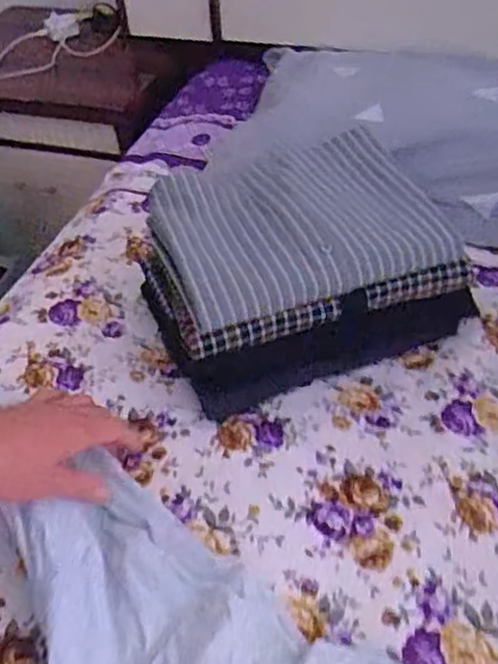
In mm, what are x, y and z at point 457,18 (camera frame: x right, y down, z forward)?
(338, -509, 1041)

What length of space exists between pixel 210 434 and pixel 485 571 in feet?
0.796

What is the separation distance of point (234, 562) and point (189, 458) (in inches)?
4.03

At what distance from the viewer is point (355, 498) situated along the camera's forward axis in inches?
20.04

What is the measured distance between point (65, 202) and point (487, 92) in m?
0.759

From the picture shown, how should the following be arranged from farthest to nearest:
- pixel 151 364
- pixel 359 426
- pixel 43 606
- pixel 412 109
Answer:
pixel 412 109 > pixel 151 364 > pixel 359 426 > pixel 43 606

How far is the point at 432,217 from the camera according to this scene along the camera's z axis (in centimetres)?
59.1

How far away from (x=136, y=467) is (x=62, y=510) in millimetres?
81

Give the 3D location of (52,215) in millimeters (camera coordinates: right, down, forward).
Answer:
(-379, -225, 1241)

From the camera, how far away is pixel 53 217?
4.081 ft

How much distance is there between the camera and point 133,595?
0.460 meters

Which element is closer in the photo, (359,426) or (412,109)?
(359,426)

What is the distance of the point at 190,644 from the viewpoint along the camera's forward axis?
16.88 inches

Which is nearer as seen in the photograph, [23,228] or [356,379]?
[356,379]

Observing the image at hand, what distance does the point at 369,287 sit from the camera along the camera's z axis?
1.843ft

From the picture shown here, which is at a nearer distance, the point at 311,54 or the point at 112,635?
the point at 112,635

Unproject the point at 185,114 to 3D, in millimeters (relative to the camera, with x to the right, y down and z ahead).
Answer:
(-99, -335, 991)

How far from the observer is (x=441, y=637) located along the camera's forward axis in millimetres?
444

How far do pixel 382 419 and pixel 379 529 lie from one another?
10.2cm

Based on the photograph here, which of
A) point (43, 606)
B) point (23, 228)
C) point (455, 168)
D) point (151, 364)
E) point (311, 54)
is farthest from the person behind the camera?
point (23, 228)

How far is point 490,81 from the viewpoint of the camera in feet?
2.611

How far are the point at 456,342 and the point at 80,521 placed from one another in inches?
14.95

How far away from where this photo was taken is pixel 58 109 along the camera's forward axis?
39.11 inches
